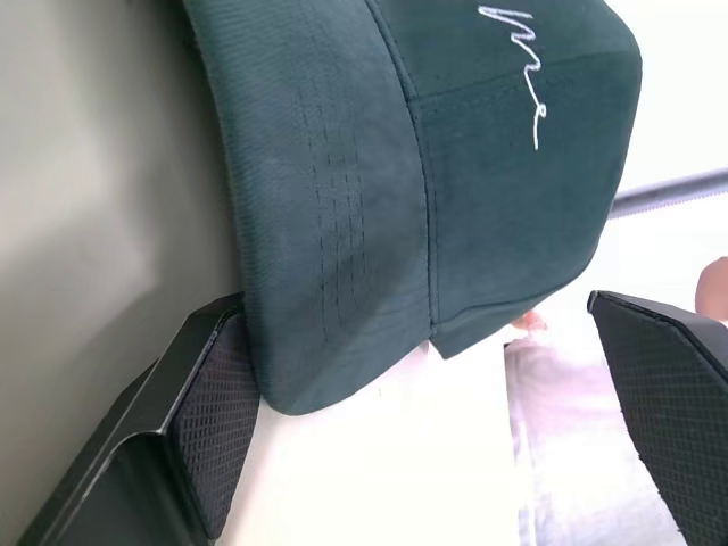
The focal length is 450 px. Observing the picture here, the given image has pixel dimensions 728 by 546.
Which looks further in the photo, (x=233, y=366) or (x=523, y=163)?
(x=523, y=163)

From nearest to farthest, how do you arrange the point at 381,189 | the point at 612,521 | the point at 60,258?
the point at 60,258 → the point at 381,189 → the point at 612,521

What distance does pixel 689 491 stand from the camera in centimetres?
6.9

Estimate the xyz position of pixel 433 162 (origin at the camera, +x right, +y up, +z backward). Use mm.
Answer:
(24, 35, -144)

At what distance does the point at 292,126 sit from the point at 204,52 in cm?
1.8

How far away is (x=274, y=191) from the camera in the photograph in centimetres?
7.9

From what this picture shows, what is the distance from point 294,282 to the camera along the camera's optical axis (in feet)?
0.284

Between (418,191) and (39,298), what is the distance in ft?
0.343

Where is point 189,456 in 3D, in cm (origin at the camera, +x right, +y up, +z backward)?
(-2.3, -2.5, -6.0)

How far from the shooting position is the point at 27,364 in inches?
2.57

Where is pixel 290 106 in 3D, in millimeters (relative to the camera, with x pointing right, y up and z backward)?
(-12, 30, -80)

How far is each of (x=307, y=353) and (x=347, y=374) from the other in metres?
0.024

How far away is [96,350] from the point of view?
75mm

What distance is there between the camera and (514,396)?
53.9 cm

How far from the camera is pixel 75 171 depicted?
7.7 cm

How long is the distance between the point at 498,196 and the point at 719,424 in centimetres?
9.4

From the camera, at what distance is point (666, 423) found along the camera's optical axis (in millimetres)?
73

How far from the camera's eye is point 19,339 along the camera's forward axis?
6.5cm

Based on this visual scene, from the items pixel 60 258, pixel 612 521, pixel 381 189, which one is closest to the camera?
pixel 60 258

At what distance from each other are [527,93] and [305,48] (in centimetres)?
7.9

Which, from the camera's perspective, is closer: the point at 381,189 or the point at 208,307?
the point at 208,307

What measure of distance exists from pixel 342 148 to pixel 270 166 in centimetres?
3.7
